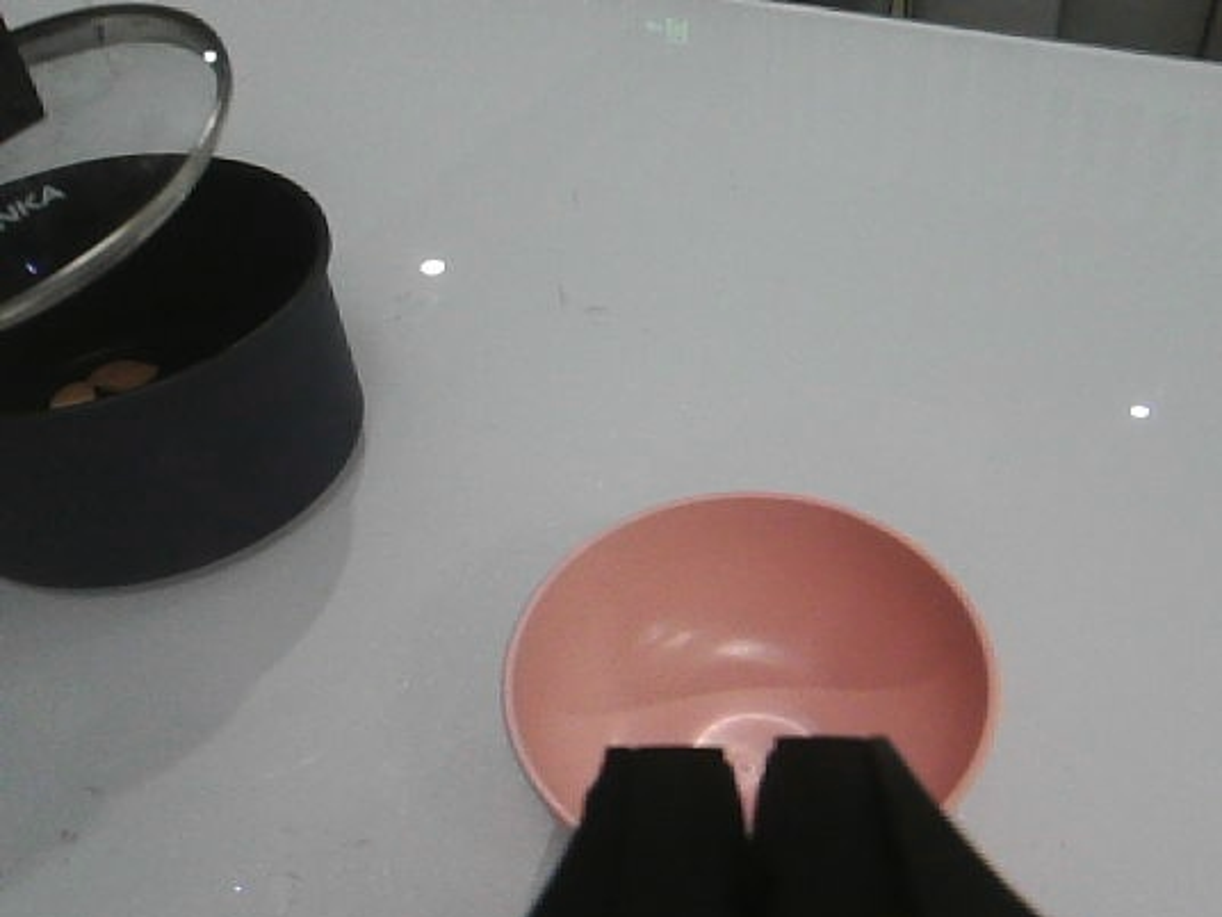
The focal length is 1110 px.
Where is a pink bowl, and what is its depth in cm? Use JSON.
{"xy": [726, 621], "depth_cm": 39.2}
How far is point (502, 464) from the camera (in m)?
0.466
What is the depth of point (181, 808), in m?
0.356
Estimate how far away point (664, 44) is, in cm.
75.8
